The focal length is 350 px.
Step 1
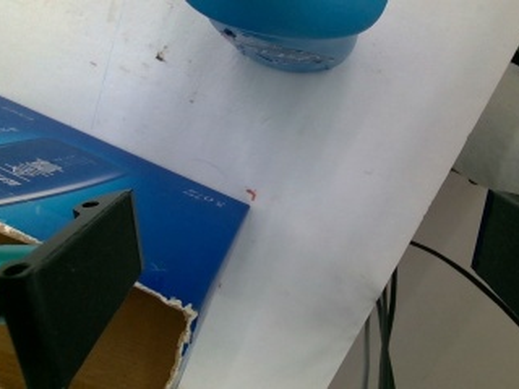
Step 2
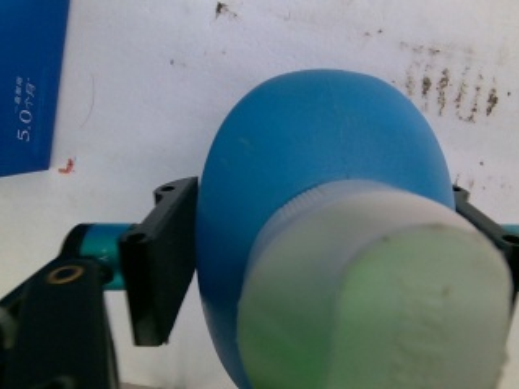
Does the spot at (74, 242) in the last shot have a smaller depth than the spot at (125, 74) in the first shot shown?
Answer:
Yes
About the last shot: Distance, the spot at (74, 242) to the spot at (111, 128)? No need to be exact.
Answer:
6 in
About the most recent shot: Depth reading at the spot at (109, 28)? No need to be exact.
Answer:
8 in
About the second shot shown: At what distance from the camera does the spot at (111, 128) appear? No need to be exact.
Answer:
9 in
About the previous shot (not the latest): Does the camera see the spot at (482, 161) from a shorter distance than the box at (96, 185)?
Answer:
No
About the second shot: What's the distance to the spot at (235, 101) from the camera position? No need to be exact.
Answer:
9 in
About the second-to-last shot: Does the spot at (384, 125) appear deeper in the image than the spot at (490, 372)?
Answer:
No
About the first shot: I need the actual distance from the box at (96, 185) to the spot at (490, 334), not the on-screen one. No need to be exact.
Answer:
49 in
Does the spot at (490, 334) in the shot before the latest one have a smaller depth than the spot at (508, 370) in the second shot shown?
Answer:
No
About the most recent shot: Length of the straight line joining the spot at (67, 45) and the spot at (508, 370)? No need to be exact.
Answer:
15 in
